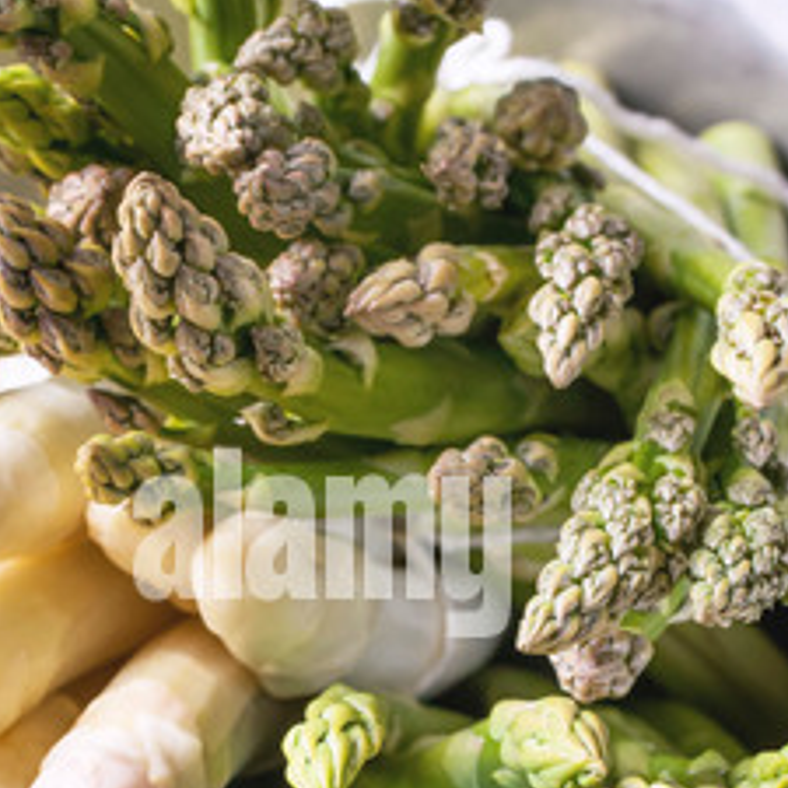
The estimated width of the asparagus stalk at [292, 365] is 0.013 metres.
distance from the asparagus stalk at [292, 365] to the green asparagus spear at [40, 22] is roughly 0.082 metres
The z-distance from the camera to the asparagus stalk at [292, 365] is 0.565 metres.
